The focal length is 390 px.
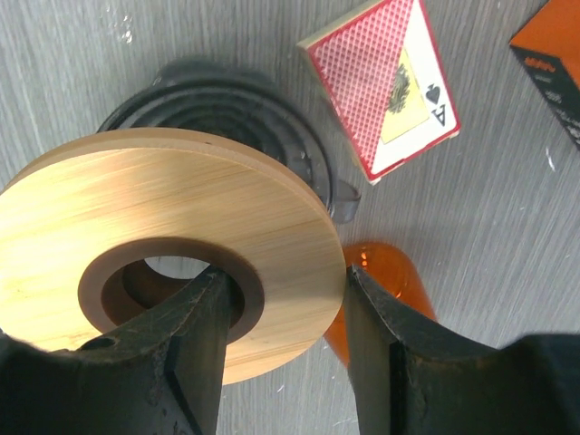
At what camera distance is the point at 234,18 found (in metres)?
0.21

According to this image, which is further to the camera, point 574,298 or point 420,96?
point 574,298

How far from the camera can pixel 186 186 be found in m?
0.11

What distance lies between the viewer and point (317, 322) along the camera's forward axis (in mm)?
154

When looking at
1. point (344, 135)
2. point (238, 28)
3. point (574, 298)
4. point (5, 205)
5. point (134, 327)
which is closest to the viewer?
point (134, 327)

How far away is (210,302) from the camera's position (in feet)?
0.35

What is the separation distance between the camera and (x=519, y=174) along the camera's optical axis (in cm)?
29.4

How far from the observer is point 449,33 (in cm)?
23.1

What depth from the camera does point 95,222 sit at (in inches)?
4.40

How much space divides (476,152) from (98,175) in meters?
0.25

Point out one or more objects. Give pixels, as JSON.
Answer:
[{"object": "black ribbed dripper", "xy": [225, 100]}, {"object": "wooden ring", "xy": [152, 236]}]

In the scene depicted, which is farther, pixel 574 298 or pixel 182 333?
pixel 574 298

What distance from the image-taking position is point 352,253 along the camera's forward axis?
0.29 metres

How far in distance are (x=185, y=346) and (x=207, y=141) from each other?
55 millimetres

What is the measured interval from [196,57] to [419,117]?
0.13 meters

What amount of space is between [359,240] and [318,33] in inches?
5.85

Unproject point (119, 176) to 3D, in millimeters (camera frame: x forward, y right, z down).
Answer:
(104, -45, -11)

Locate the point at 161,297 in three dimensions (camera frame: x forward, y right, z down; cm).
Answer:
(15.5, -5.1, 3.2)
